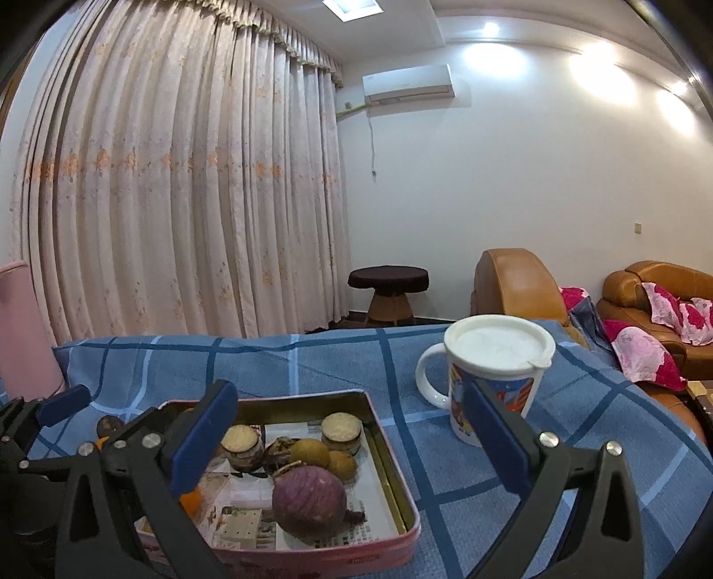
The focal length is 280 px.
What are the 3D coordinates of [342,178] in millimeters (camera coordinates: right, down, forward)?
(-52, -1196, 2396)

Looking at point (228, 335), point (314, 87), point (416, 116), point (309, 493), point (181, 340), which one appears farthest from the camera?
point (416, 116)

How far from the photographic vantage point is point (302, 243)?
205.8 centimetres

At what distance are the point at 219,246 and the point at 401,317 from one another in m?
1.406

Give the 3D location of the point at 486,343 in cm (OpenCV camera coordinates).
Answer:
(11.6, 3.2, 20.7)

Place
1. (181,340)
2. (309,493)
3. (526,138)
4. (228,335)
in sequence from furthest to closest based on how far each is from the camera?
(526,138) > (228,335) > (181,340) > (309,493)

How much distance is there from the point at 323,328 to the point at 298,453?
7.280 feet

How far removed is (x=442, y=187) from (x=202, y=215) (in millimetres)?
1886

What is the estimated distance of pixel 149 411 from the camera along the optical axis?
12.1cm

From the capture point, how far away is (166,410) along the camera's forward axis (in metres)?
0.207

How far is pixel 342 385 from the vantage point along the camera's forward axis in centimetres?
28.2

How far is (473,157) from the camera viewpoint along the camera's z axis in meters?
1.891

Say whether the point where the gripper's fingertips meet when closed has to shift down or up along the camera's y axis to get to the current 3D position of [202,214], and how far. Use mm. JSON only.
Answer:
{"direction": "up", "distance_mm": 502}

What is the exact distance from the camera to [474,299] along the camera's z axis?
1.824 metres

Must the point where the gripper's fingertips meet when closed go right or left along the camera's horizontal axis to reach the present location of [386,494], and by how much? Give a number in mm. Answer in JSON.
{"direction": "right", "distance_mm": 28}

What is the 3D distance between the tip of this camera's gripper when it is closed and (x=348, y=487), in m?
0.116

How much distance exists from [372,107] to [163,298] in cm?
238.6

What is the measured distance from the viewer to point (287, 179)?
5.867ft

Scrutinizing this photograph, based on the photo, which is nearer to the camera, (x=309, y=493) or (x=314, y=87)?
(x=309, y=493)

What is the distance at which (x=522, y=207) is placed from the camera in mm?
1835

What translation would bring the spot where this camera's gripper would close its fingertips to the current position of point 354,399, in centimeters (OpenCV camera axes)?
(0.5, 5.0, 10.9)

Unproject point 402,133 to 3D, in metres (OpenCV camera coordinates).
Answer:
(0.491, -1.549, 2.087)

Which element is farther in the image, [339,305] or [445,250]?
[339,305]

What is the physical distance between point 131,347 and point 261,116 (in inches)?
68.05

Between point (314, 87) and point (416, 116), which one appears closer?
point (314, 87)

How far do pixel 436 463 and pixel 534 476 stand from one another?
0.556 feet

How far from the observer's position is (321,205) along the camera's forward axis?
2.151m
